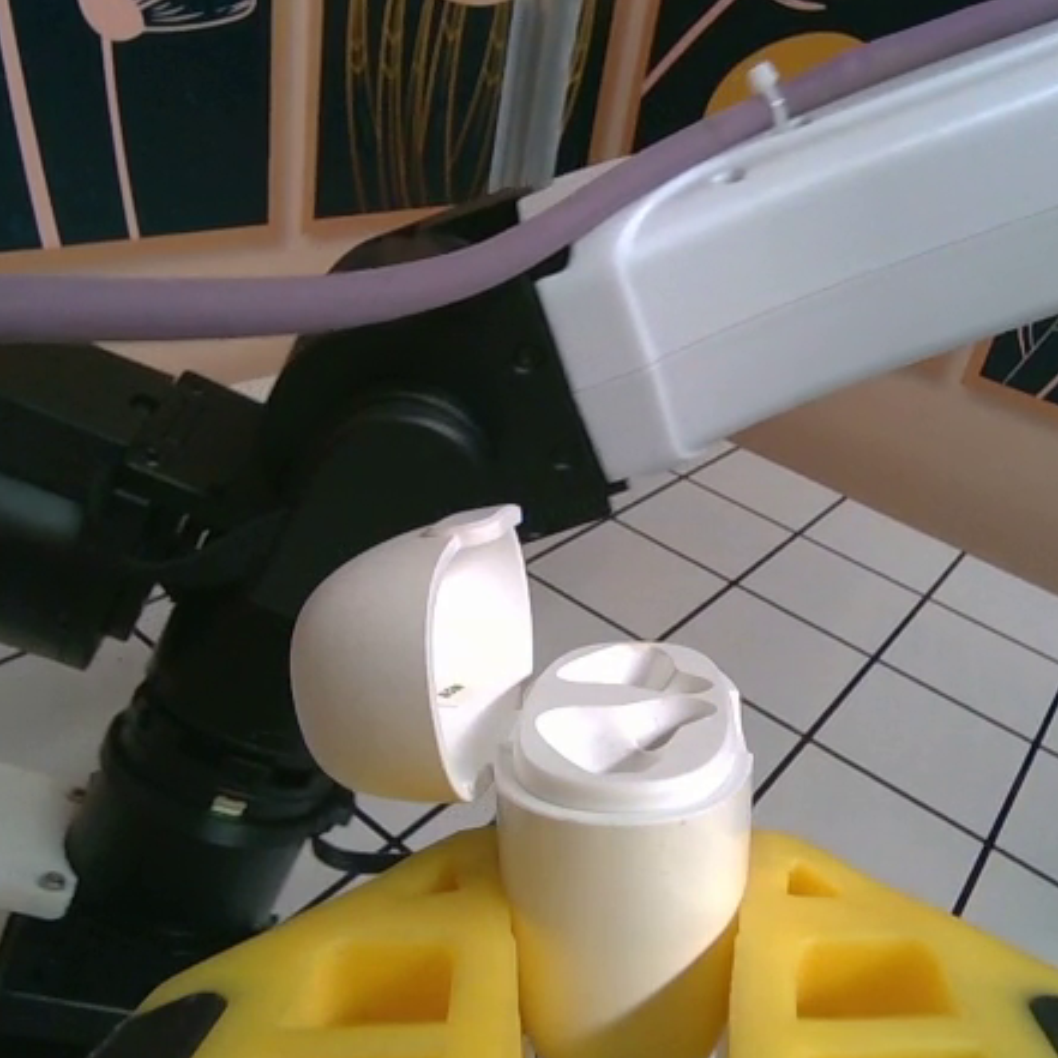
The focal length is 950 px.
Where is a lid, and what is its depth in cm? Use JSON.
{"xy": [413, 644], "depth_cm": 7.1}
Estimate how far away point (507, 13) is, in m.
0.81
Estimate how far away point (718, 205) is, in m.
0.18
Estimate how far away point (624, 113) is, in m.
0.83
